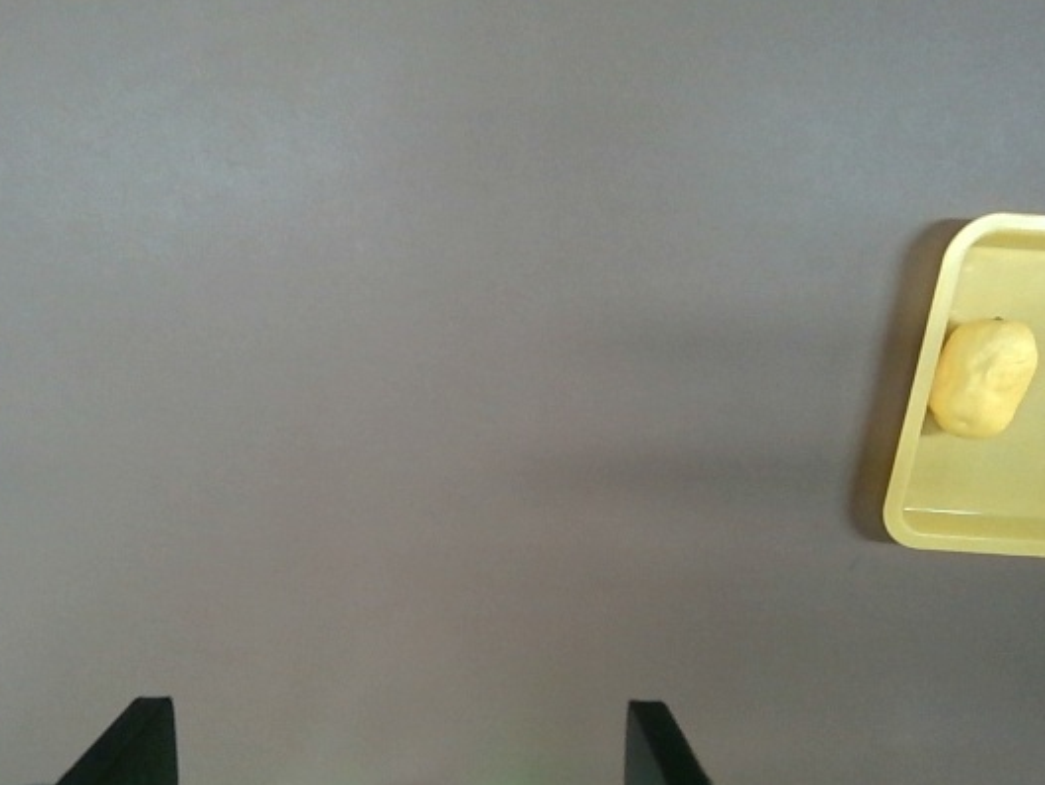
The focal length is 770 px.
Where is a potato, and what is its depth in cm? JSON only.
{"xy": [986, 364], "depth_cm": 56.0}
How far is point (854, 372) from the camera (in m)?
0.602
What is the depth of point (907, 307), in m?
0.587
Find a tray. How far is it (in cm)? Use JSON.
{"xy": [1000, 493], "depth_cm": 62.1}
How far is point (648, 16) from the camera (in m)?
0.540
